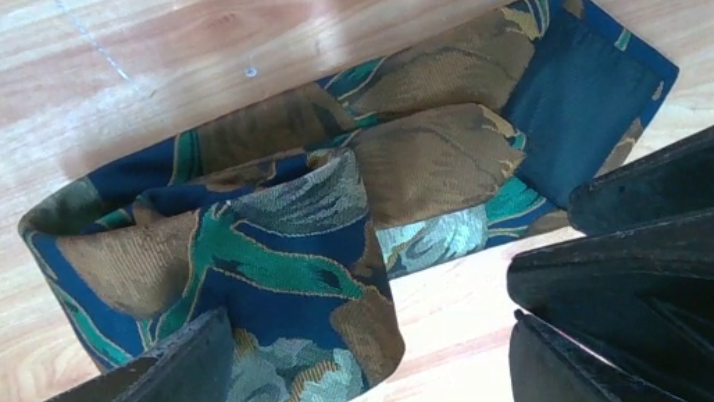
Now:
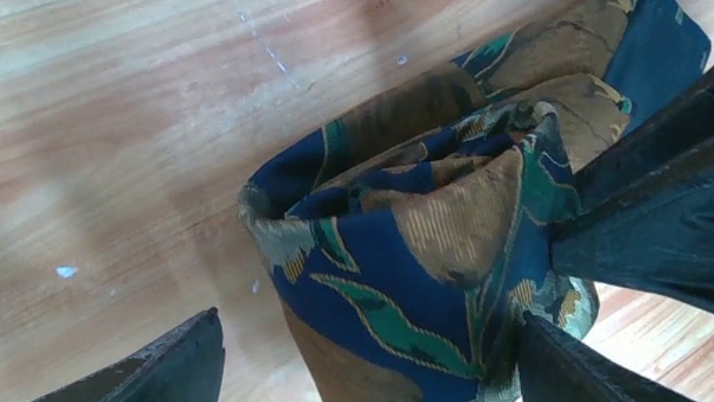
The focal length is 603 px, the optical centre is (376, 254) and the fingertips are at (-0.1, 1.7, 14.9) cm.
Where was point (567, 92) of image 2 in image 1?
[448, 123]
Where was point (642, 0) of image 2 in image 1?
[555, 26]
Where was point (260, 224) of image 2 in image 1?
[31, 237]
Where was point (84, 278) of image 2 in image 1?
out of view
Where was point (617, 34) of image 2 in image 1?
[521, 61]
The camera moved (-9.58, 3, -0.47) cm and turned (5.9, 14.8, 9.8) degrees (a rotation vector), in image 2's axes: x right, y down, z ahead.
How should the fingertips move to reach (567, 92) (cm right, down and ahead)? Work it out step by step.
In image 1: (448, 123)
Lens distortion: small
Without the rotation = (448, 123) rotated by (-5.9, -14.8, -9.8) degrees = (274, 189)
Shift in x = 274 - 567 = -293 px
Pixels from centre = 274 - 376 = -102 px
Depth = (focal length * move right - pixels from centre * move ahead) / shift = (603 * (-9.58) - (-102) * (-0.47)) / (-293) = (-5776.74 - 47.94) / (-293) = -5824.68 / (-293) = 19.9 cm
Right of the camera = (x - centre x) * depth / focal length = (567 - 376) * 19.9 / 603 = 6.3 cm
Down from the camera = (y - centre y) * depth / focal length = (92 - 254) * 19.9 / 603 = -5.3 cm
From the fingertips = (right, down, depth) - fingertips = (6.3, -5.3, 19.9) - (-0.1, 1.7, 14.9) = (6.4, -7.0, 5.0) cm
Would the fingertips close on that exact spot? no
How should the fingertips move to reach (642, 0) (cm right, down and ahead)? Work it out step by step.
In image 1: (555, 26)
Lens distortion: small
Without the rotation = (555, 26) rotated by (-5.9, -14.8, -9.8) degrees = (359, 88)
Shift in x = 359 - 642 = -283 px
Pixels from centre = 359 - 376 = -17 px
Depth = (focal length * move right - pixels from centre * move ahead) / shift = (603 * (-9.58) - (-17) * (-0.47)) / (-283) = (-5776.74 - 7.99) / (-283) = -5784.73 / (-283) = 20.4 cm
Right of the camera ~ 9.2 cm
Down from the camera ~ -8.7 cm
From the fingertips = (right, down, depth) - fingertips = (9.2, -8.7, 20.4) - (-0.1, 1.7, 14.9) = (9.3, -10.4, 5.5) cm
Would the fingertips close on that exact spot? no
